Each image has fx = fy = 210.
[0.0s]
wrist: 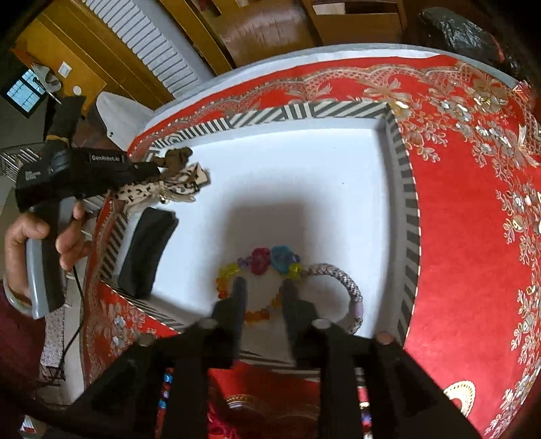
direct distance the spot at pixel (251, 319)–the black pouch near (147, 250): 141 millimetres
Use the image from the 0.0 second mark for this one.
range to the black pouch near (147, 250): 210 millimetres
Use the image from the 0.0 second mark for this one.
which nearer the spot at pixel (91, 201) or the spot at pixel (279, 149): the spot at pixel (279, 149)
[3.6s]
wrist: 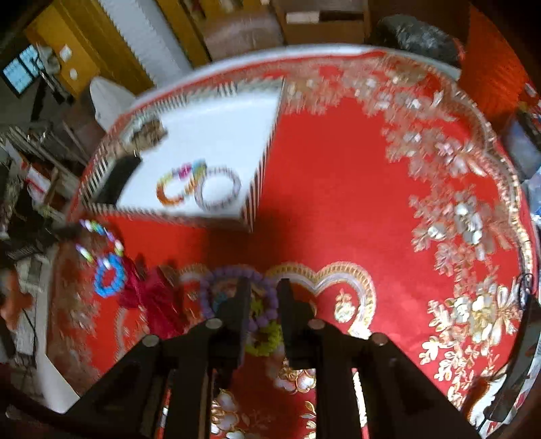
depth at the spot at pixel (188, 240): 210 millimetres
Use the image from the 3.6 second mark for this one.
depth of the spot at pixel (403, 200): 168 millimetres
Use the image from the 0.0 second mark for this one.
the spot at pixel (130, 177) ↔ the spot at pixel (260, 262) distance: 177 millimetres
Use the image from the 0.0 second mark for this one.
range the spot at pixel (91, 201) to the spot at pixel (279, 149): 2776 millimetres
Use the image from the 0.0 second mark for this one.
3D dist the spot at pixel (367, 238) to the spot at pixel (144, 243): 226 millimetres
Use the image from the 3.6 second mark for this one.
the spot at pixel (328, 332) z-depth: 67 millimetres
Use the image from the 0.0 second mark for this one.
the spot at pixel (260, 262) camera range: 172 millimetres
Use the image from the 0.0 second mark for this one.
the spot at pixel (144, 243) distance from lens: 209 millimetres
